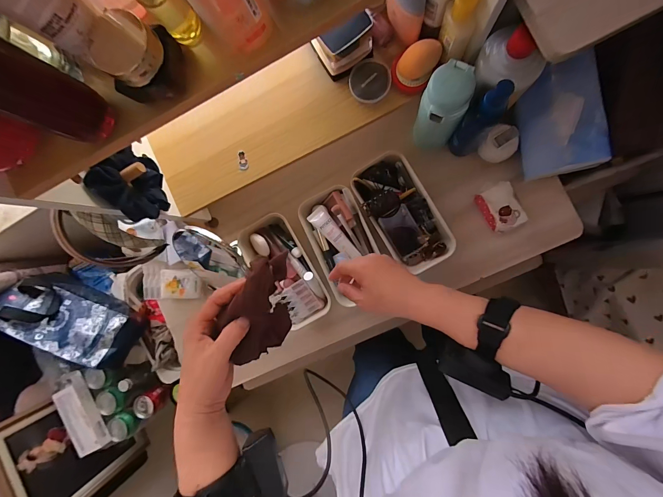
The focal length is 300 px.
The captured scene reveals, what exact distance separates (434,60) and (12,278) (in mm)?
995

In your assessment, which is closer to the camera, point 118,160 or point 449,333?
point 449,333

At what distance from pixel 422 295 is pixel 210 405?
0.842 feet

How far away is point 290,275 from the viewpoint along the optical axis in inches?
20.93

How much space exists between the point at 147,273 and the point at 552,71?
0.76 metres

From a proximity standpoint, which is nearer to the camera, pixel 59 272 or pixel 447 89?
pixel 447 89

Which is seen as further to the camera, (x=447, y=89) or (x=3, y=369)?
(x=3, y=369)

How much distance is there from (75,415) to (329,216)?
2.498 ft

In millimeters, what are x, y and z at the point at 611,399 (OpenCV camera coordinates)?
(224, 121, 241)

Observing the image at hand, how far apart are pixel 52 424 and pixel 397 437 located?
84.7cm

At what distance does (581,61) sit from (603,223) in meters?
0.50

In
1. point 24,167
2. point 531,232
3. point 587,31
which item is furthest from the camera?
point 531,232

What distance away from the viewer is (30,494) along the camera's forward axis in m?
0.64

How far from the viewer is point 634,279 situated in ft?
2.35

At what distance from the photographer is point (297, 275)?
53.0 centimetres

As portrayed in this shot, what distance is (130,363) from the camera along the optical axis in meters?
0.76

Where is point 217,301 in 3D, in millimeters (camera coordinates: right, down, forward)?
(-126, 58, 329)

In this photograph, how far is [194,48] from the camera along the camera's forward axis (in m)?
0.24

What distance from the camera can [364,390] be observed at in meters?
0.55

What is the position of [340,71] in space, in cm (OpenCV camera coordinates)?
(1.3, -26.0, 44.0)

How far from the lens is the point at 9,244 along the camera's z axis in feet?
2.34

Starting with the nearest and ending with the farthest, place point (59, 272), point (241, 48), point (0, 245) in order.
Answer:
point (241, 48)
point (0, 245)
point (59, 272)

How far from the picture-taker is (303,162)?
1.845 ft
